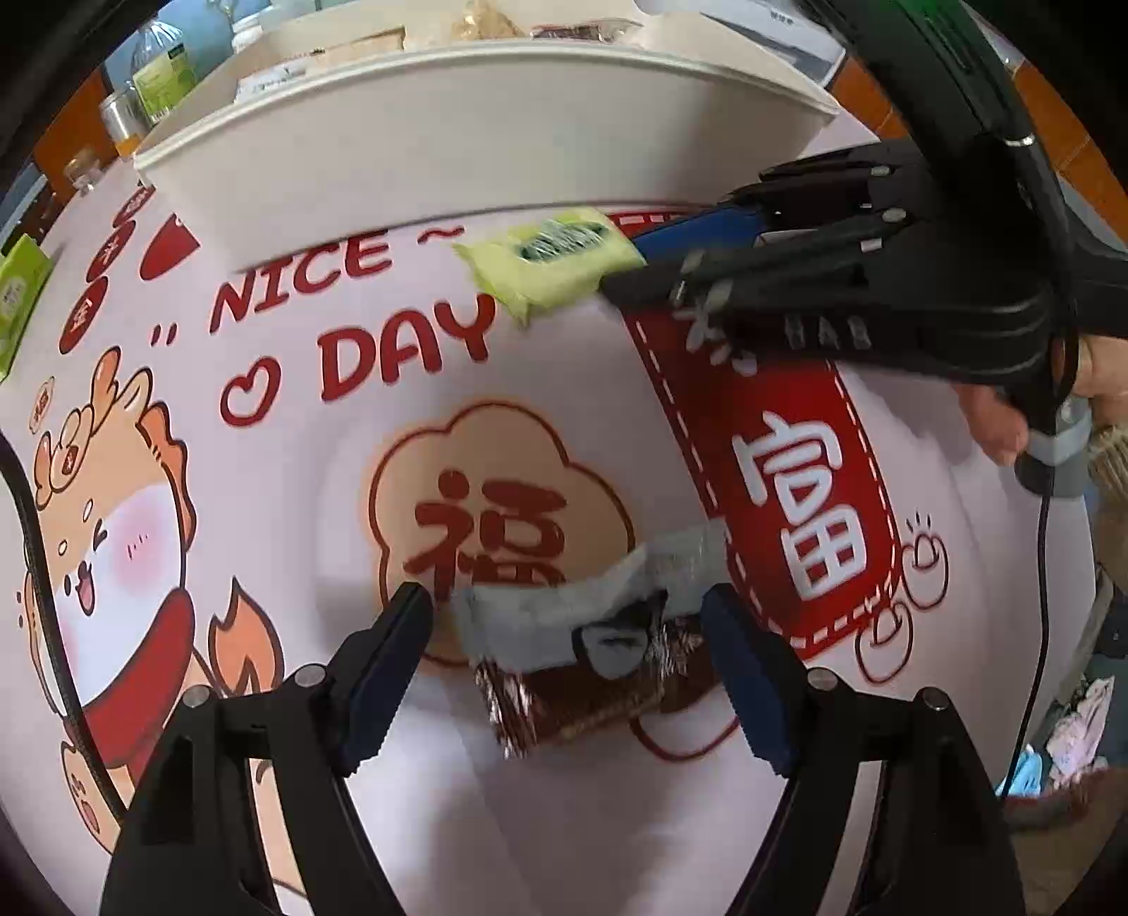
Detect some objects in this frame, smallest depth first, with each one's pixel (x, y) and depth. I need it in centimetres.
- brown and white snack packet: [565, 661]; 10.9 cm
- green package: [562, 258]; 14.7 cm

